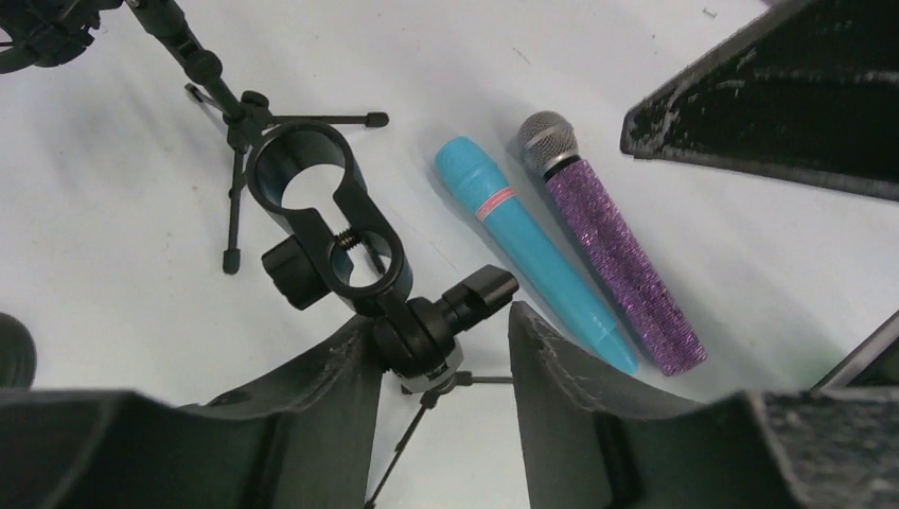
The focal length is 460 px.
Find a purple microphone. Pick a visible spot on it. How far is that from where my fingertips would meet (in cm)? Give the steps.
Where the fingertips would meet: at (447, 313), depth ~ 14.9 cm
Purple microphone: at (622, 267), depth ~ 35.8 cm
Forward = object depth - fingertip depth = 35.8 - 14.9 = 20.9 cm
Right of the fingertips ~ 13.5 cm
Down from the fingertips ~ -0.9 cm
Straight-line distance = sqrt(forward**2 + right**2 + down**2) = sqrt(20.9**2 + 13.5**2 + (-0.9)**2) = 24.9 cm
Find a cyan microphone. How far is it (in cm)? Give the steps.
Pixel: (473, 177)
Edge pixels: (445, 145), (636, 368)
Size in the image = sqrt((636 - 445)**2 + (368 - 145)**2) = 294 px
Physical size ~ 23.5 cm
Depth = focal length * physical size / size in the image = 460 * 23.5 / 294 = 36.8 cm
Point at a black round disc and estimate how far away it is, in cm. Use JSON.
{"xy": [17, 344], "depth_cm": 36.8}
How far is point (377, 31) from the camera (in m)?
0.467
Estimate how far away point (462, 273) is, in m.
0.392
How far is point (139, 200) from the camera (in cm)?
41.3
